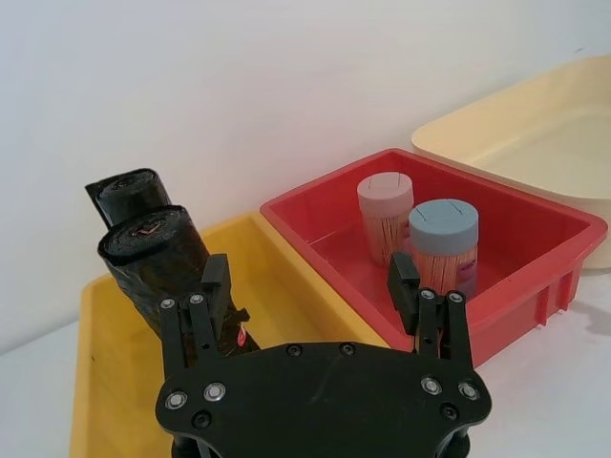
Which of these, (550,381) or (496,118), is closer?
(550,381)

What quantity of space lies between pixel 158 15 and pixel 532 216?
374 millimetres

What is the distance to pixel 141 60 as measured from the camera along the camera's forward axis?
0.342 metres

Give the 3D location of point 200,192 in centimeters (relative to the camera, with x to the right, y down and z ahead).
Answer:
(-11.8, -4.3, 42.3)

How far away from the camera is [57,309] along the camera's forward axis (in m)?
0.414

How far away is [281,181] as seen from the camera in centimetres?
45.6

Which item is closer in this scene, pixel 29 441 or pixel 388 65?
pixel 29 441

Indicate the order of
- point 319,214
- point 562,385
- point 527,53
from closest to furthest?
point 562,385
point 319,214
point 527,53

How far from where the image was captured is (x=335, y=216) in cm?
45.3

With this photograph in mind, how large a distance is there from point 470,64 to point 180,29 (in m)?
0.418

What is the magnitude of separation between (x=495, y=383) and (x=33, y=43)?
0.442m

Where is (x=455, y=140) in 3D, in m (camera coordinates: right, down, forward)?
(0.202, -0.120, 0.500)

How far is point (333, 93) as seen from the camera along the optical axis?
1.493ft

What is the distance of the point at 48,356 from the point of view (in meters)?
0.396

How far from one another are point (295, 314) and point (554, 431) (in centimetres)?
21.4

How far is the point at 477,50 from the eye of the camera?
55.0 centimetres

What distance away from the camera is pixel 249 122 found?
41.3 cm
